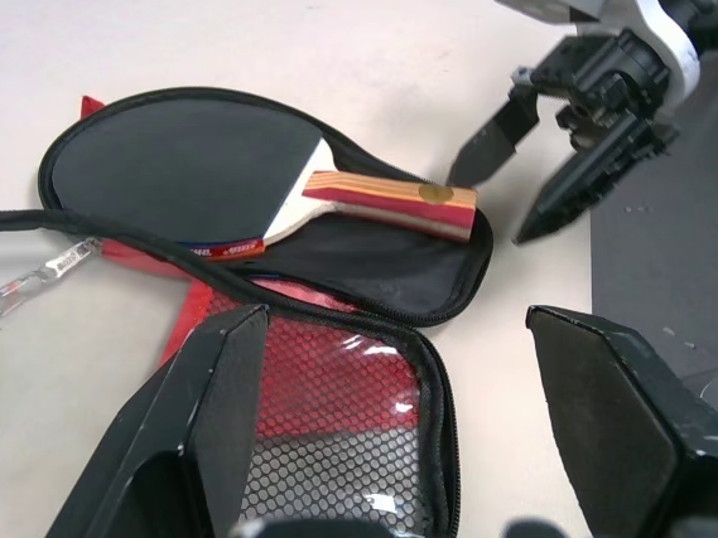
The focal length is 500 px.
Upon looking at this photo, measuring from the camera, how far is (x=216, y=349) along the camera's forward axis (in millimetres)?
73

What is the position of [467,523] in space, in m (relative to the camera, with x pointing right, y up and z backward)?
(0.040, -0.095, -0.181)

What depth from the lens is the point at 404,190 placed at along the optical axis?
279 millimetres

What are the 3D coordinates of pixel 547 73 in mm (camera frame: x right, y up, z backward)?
(98, 102, -259)

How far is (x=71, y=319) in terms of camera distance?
0.232 meters

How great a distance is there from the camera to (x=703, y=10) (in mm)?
224

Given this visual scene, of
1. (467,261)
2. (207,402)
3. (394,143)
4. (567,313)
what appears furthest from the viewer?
(394,143)

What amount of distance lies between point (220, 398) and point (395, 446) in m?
0.133

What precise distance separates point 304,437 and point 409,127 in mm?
260

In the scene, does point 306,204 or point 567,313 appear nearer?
point 567,313

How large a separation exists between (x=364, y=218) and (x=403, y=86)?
190 millimetres

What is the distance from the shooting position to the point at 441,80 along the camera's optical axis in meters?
0.435

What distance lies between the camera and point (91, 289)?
0.245 meters

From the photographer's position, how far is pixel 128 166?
30.3cm

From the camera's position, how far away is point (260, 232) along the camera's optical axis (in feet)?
0.870

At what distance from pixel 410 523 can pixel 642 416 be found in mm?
129

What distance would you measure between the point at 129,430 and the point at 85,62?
0.462 metres

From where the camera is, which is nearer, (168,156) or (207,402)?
(207,402)

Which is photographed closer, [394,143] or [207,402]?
[207,402]

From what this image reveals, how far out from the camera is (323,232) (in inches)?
10.78

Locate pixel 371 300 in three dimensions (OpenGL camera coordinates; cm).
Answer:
(0.6, -1.4, -22.1)

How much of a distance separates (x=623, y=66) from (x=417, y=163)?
143mm

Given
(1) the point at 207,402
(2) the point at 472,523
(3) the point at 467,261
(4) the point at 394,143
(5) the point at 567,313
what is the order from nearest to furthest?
(1) the point at 207,402, (5) the point at 567,313, (2) the point at 472,523, (3) the point at 467,261, (4) the point at 394,143
